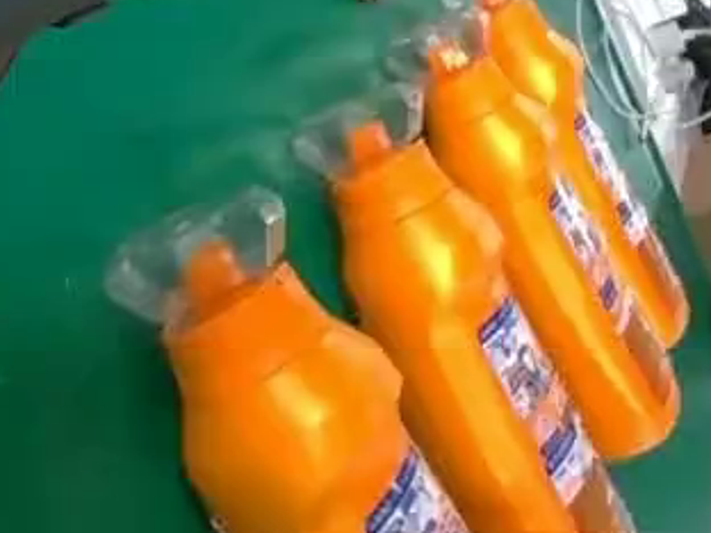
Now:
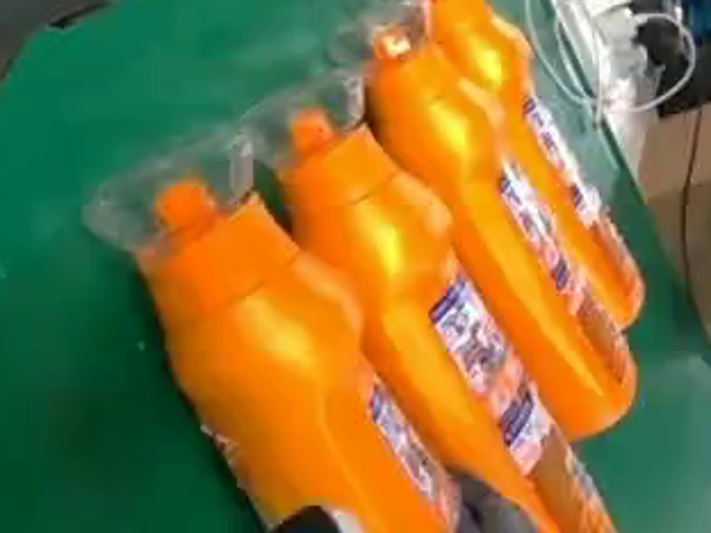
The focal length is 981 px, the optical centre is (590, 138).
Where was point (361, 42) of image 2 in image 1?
[418, 53]
